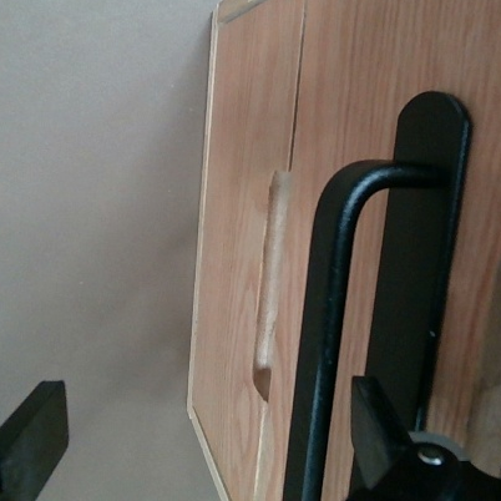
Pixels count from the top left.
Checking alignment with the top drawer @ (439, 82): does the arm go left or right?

Right

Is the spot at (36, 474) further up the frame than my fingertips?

No

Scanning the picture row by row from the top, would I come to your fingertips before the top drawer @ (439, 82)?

No

